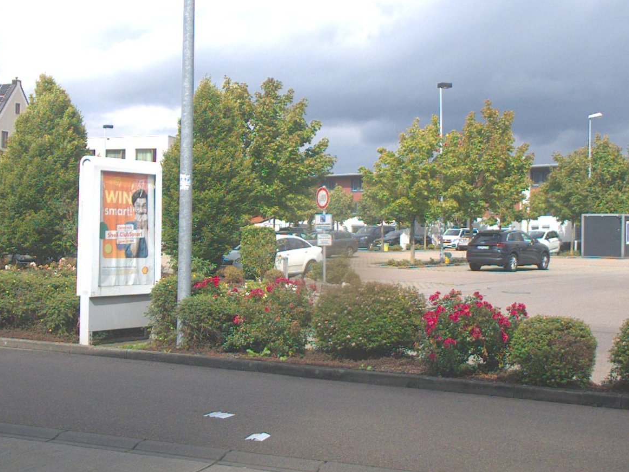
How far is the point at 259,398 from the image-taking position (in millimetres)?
8607

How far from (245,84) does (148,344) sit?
70.1 feet

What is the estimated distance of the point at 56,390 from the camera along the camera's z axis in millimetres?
8853

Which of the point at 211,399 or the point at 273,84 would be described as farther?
the point at 273,84

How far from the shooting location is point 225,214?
26.5 meters

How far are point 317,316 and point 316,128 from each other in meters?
21.1

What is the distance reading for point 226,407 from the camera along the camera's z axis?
8059 mm

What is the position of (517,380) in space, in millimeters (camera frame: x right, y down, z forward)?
(2083, 1425, 9247)

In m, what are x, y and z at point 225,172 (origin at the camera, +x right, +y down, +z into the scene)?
(-2.69, -1.81, 26.27)

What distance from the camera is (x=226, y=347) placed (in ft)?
38.2

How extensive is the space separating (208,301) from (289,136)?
20.5 meters

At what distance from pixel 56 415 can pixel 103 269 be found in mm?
5500

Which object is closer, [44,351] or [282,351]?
[282,351]

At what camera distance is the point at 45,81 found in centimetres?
3319

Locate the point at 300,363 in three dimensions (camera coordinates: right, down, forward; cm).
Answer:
(-17, 140, 1012)

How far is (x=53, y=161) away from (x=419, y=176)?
1576 cm

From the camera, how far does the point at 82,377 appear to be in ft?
31.5

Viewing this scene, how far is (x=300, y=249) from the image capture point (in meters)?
30.2

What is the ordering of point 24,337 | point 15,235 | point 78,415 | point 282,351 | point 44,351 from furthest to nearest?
1. point 15,235
2. point 24,337
3. point 44,351
4. point 282,351
5. point 78,415

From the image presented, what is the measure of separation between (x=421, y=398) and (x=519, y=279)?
2296cm

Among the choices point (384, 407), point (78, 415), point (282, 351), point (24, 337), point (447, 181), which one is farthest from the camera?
point (447, 181)

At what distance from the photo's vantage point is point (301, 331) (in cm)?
1066

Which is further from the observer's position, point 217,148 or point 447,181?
point 447,181
